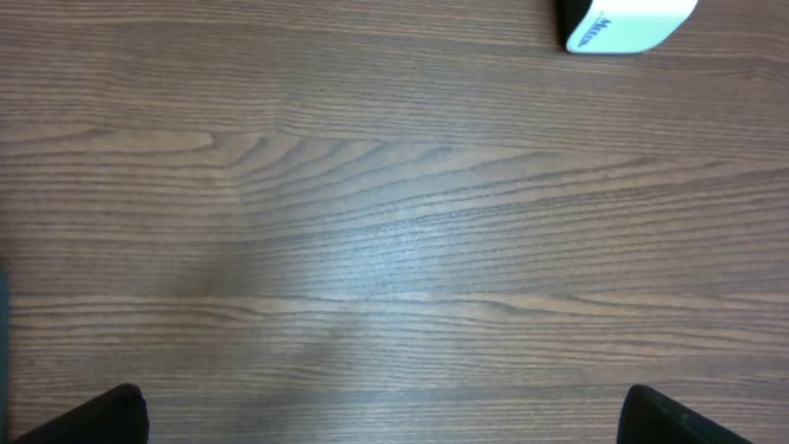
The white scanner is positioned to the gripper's right.
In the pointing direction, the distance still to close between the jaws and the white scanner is 32.8 cm.
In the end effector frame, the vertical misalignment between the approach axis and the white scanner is 7.6 cm up.
